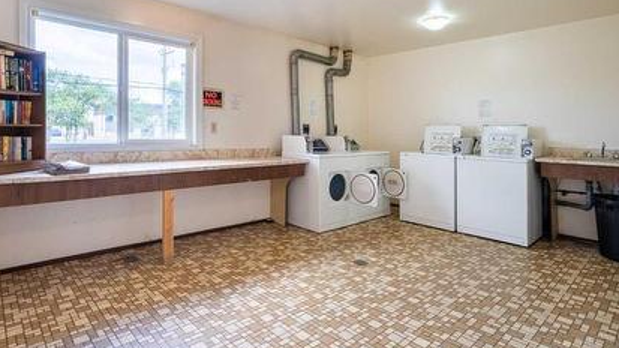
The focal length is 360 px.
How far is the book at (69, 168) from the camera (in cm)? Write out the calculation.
Edges: (42, 169), (90, 166)
Physical span ~ 33.7 cm
Span in pixels = sqrt((90 - 42)**2 + (169 - 166)**2) = 48 px
Distance from the camera = focal length * physical span / span in pixels = 360 * 33.7 / 48 = 252.8 cm
